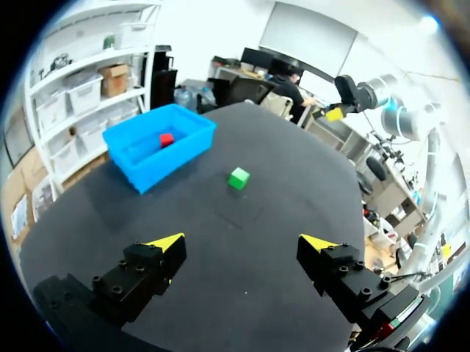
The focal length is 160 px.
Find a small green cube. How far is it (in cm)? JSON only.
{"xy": [239, 177], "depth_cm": 31.2}
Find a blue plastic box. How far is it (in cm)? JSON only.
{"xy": [133, 141], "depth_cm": 31.4}
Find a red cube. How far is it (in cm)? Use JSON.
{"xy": [167, 139], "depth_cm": 32.2}
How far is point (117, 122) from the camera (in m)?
0.972
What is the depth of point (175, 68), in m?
1.534
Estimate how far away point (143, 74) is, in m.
1.121
